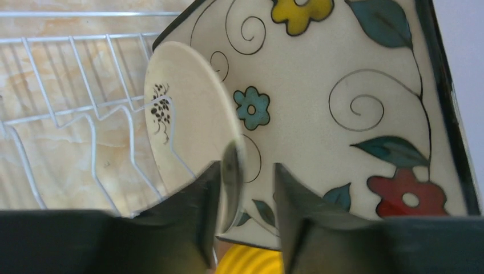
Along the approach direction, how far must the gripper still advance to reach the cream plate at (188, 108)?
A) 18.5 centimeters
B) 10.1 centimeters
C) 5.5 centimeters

C)

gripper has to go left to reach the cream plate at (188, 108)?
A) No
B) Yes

B)

